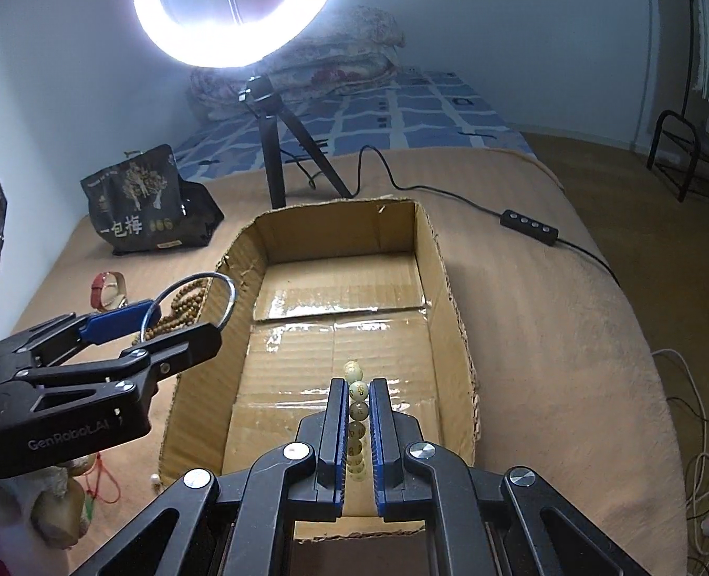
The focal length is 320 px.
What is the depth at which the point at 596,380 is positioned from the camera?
0.197 meters

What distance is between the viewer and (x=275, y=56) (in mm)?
852

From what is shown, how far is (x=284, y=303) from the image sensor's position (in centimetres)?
29.3

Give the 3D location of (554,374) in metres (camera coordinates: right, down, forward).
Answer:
(0.156, 0.065, 0.210)

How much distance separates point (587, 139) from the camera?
4.291 feet

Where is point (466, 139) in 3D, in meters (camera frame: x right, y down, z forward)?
(0.215, -0.291, 0.555)

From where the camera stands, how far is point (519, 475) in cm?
6.2

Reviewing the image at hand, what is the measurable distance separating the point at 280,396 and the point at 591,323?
274 millimetres

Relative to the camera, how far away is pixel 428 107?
2.463ft

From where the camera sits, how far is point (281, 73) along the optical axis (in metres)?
0.900

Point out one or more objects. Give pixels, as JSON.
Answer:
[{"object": "bright ring light", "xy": [237, 9]}]

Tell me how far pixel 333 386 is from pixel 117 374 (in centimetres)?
8.4

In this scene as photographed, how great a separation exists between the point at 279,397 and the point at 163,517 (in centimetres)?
18.3

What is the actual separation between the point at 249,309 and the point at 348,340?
98mm

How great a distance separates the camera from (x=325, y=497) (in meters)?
0.065

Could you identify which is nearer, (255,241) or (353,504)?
(353,504)

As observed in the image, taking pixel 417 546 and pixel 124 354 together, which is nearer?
pixel 124 354

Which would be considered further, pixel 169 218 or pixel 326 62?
pixel 326 62
